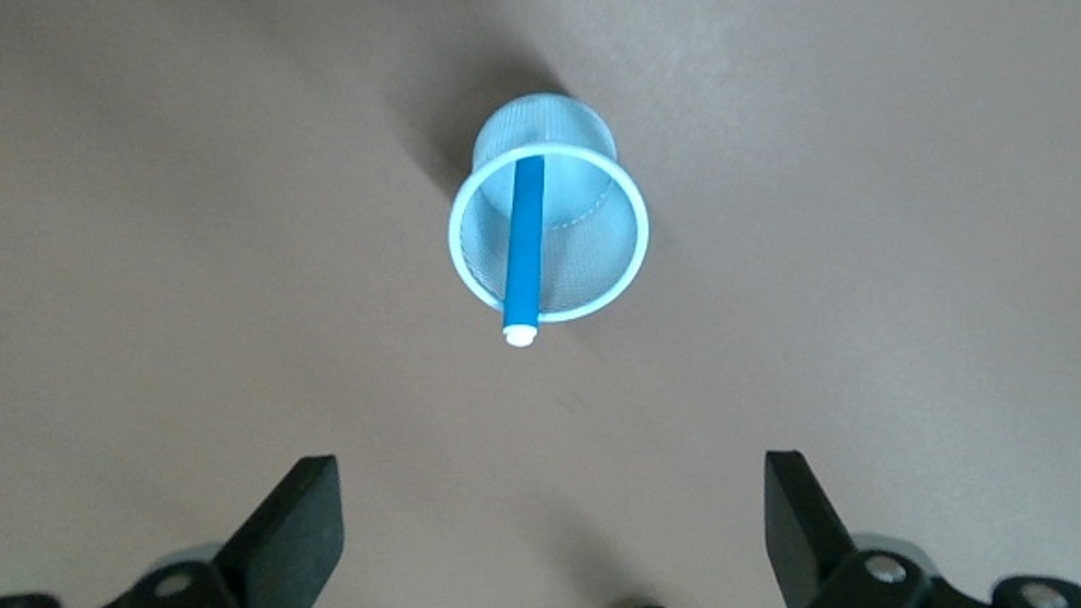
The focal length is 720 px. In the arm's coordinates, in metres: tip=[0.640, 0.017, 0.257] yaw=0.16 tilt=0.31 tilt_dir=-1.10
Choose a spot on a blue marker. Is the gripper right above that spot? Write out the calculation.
Blue marker: pixel (524, 267)
Going straight down, the gripper lands at: (529, 126)
Gap right in the picture ≈ -0.006 m
Gap up in the picture ≈ -0.038 m
Picture right, in the arm's axes = (cos(yaw), sin(yaw)) = (cos(0.16), sin(0.16)) = (0.987, 0.159)
Picture up, in the arm's axes = (-sin(yaw), cos(yaw)) = (-0.159, 0.987)
Move = gap right × picture right + gap up × picture up = -0.006 × (0.987, 0.159) + (-0.038) × (-0.159, 0.987) = (0.000, -0.038) m
New position = tip + move = (0.640, 0.017) + (0.000, -0.038) = (0.640, -0.021) m
Length of the move = √(0.000² + (-0.038)²) = 0.038 m
Lined up (within 0.02 m)? 0.038 ≥ 0.02, so no
